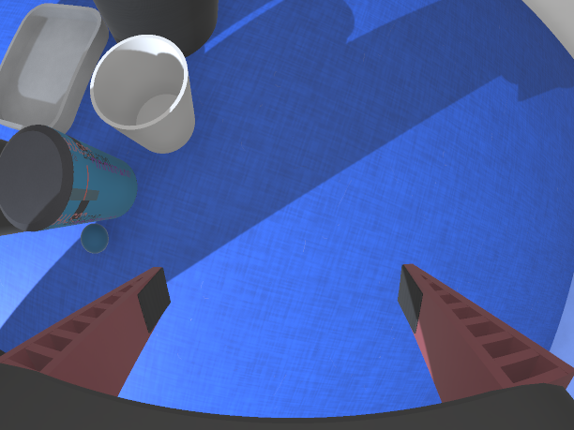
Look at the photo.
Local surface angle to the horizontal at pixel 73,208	90 degrees
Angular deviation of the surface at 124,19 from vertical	0 degrees
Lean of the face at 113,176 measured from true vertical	0 degrees
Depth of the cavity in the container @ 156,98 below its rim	9.7 centimetres
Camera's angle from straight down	13 degrees
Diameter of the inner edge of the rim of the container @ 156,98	5.6 centimetres
